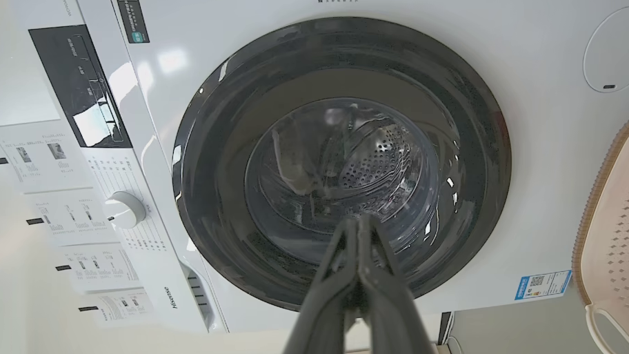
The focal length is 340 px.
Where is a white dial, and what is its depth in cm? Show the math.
Position in the image: (124, 209)
Edges: (110, 197), (137, 223)
Span in the image = √((137 − 110)² + (223 − 197)²) = 37 px
Physical span ≈ 5.3 cm
Distance = focal length × physical span / span in the image = 340 × 5.3 / 37 = 48.7 cm
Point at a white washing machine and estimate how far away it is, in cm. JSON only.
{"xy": [305, 92], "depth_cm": 41.8}
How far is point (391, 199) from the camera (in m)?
0.56
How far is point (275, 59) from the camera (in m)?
0.38
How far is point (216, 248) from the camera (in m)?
0.51
